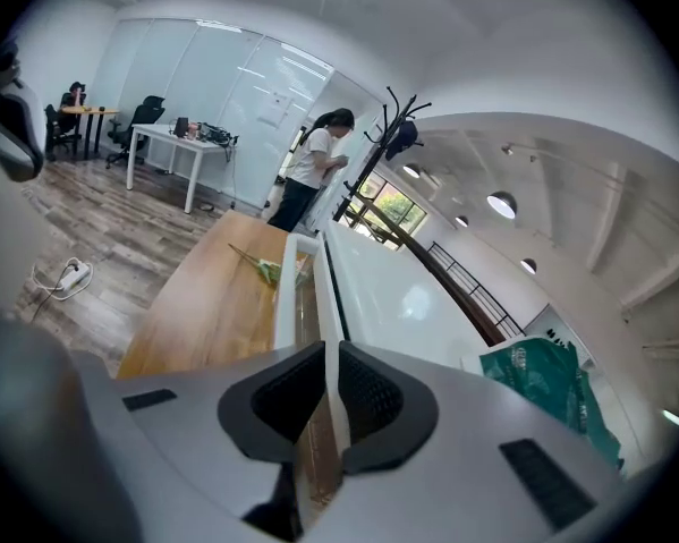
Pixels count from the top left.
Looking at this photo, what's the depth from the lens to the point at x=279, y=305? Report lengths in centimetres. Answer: Looks like 13 cm.
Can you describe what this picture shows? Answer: A fisheye view past a grey gripper with black fingers shows a white drawer or cabinet beside a wooden surface, in an office with desks, frosted glass panels, a coat rack, a person standing and another sitting farther away.
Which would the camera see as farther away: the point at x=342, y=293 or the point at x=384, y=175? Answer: Probably the point at x=384, y=175.
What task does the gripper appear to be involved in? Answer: Opening or closing a white drawer
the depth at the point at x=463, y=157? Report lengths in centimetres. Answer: Approximately 308 cm.
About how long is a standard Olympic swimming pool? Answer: 50 metres
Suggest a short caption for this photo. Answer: Gripper above an open drawer in an office
